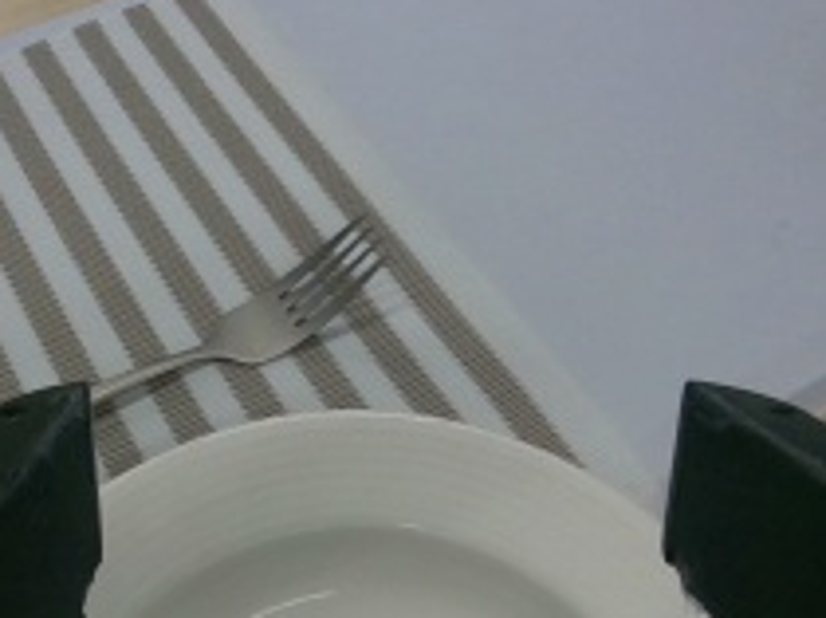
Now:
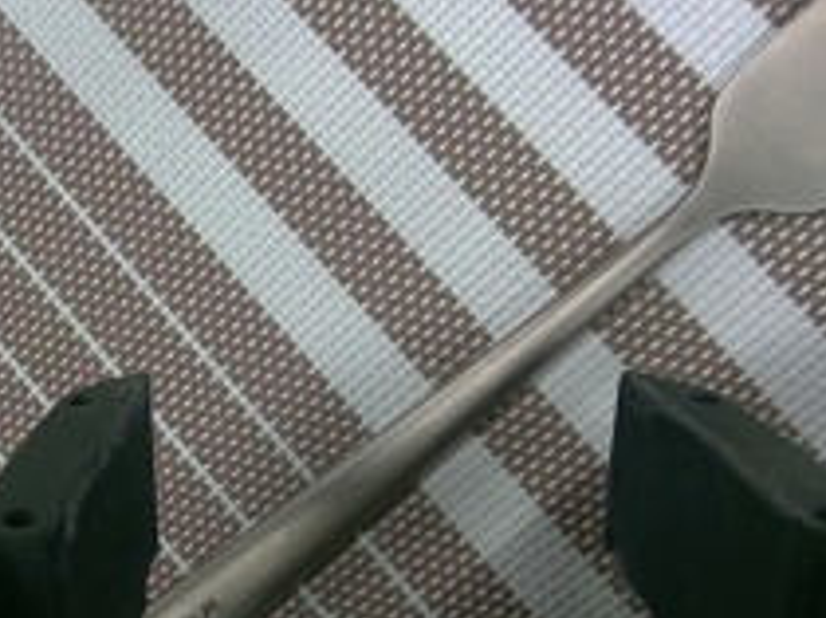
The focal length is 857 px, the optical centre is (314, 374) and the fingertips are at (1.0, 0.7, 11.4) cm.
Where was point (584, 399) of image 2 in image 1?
[139, 425]
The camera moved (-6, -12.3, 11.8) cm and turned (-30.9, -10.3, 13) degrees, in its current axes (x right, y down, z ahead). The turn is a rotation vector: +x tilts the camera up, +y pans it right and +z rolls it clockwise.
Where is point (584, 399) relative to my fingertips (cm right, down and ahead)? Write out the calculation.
Match in image 1: (139, 425)
Lens distortion: small
Corrected for the turn = (139, 425) rotated by (30.9, 10.3, -13) degrees = (248, -39)
Shift in y = -39 − 399 = -438 px
Pixels from centre = -39 − 374 = -413 px
Depth = (focal length × move down − pixels from centre × move ahead) ÷ shift = (857 × (-12.3) − (-413) × 11.8) ÷ (-438) = (-10541.1 − (-4873.4)) ÷ (-438) = -5667.7 ÷ (-438) = 12.9 cm
Right of the camera = (x − centre x) × depth ÷ focal length = (584 − 314) × 12.9 ÷ 857 = 4.1 cm
Down from the camera = (y − centre y) × depth ÷ focal length = (399 − 374) × 12.9 ÷ 857 = 0.4 cm
Offset = (right, down, depth) − fingertips = (4.1, 0.4, 12.9) − (1.0, 0.7, 11.4) = (3.1, -0.3, 1.5) cm
Between the fingers? no
